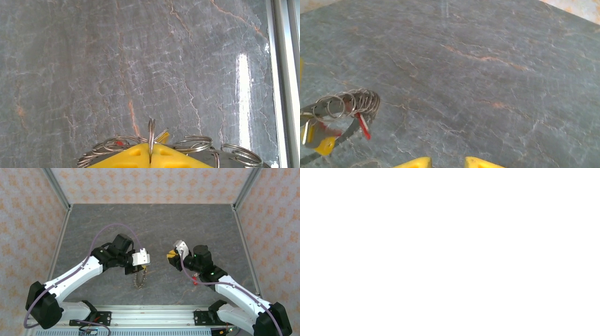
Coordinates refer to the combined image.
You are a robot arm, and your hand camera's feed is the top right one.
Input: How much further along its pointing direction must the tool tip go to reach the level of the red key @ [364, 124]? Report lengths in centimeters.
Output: 10.2 centimeters
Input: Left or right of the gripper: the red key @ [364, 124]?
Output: left
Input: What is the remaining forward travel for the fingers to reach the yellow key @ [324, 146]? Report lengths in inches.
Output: 2.7 inches
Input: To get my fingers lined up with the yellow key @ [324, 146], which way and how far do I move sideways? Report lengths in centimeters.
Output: 10.5 centimeters to the left
